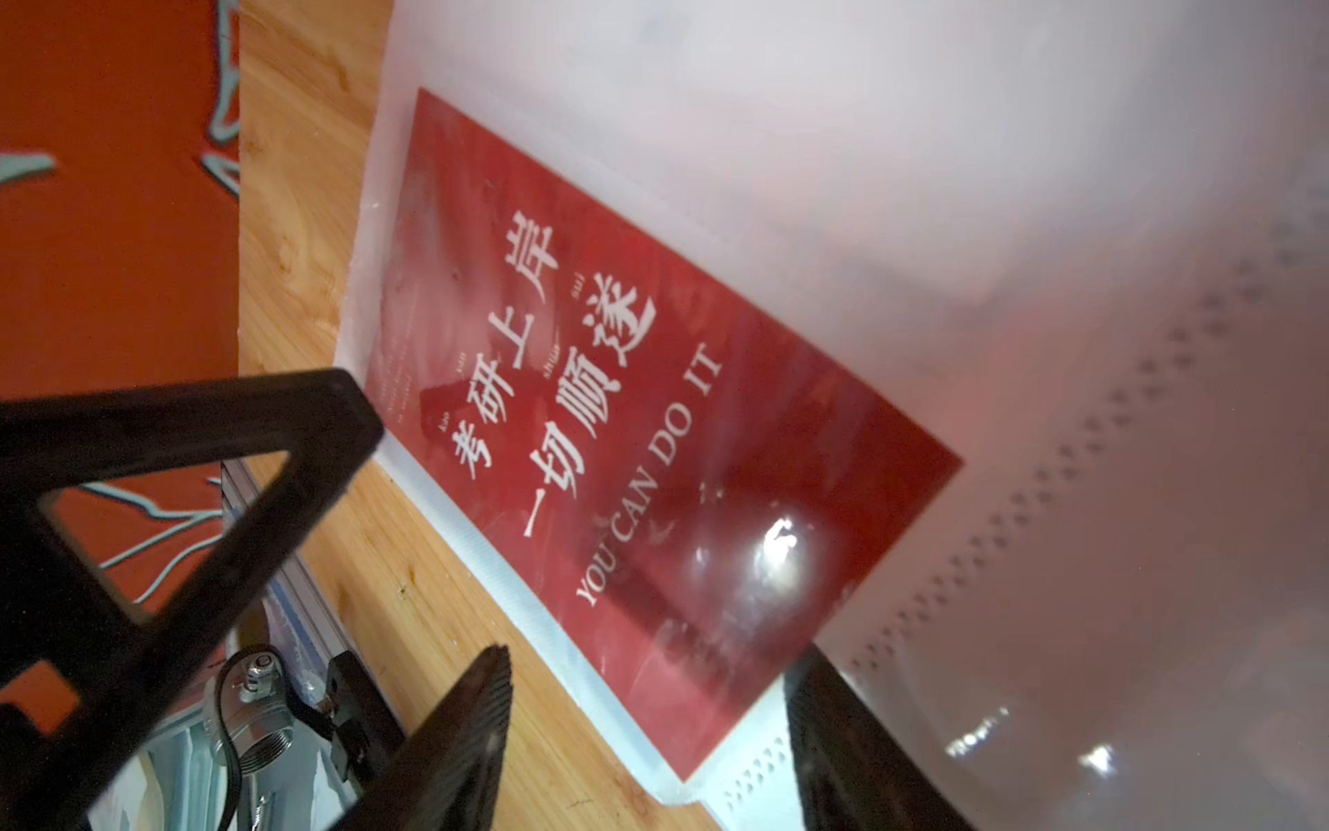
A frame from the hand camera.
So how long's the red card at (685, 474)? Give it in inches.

~6.6 inches

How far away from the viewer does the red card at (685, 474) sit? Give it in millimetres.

~109 millimetres

